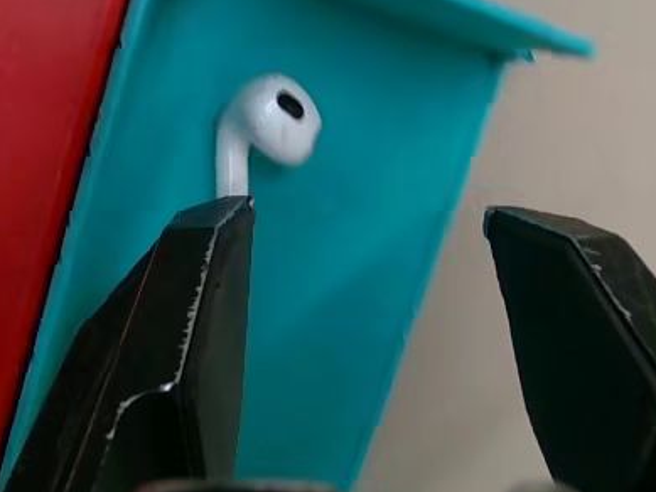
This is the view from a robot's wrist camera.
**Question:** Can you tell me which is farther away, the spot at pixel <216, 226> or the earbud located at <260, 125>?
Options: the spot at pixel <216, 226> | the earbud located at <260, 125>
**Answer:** the earbud located at <260, 125>

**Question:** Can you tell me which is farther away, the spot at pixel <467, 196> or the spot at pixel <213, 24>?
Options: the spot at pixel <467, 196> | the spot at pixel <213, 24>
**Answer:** the spot at pixel <467, 196>

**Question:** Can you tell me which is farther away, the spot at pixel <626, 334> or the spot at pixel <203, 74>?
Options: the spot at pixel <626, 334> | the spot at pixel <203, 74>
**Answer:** the spot at pixel <203, 74>

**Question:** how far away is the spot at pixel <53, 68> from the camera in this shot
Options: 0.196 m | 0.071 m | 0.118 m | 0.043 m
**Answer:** 0.118 m

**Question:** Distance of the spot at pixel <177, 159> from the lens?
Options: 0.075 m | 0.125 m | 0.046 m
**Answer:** 0.125 m

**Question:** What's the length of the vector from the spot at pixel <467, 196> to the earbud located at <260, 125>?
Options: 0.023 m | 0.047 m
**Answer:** 0.047 m

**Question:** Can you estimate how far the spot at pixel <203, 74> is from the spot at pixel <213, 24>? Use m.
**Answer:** 0.009 m.

